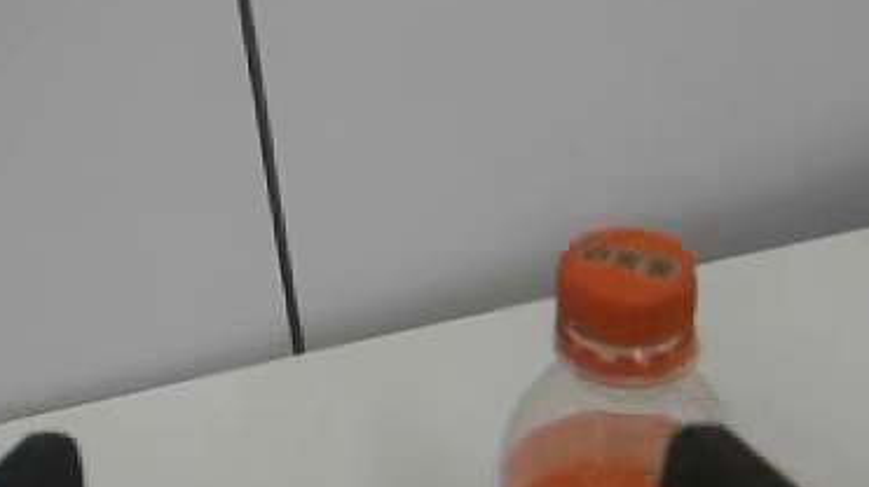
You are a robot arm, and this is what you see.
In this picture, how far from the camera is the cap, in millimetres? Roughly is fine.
approximately 244 millimeters

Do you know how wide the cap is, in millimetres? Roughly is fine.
approximately 28 millimeters

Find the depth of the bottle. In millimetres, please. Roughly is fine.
approximately 257 millimeters

